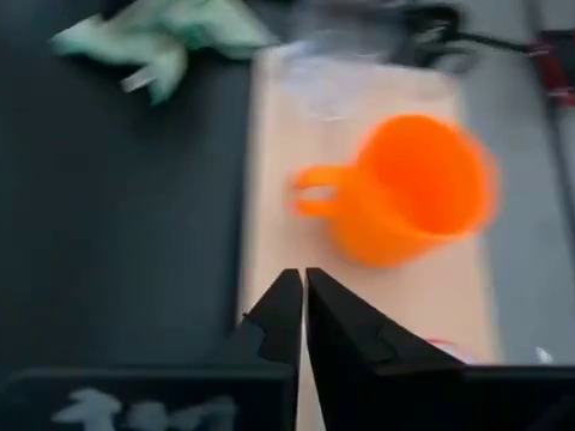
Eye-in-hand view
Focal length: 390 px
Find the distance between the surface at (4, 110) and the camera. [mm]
~441 mm.
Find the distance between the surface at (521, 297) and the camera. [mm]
~1313 mm.
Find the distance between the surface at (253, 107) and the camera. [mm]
~521 mm.
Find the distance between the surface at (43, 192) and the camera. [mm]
~417 mm.
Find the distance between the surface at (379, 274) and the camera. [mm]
~313 mm.
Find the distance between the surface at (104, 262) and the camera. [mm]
~405 mm.
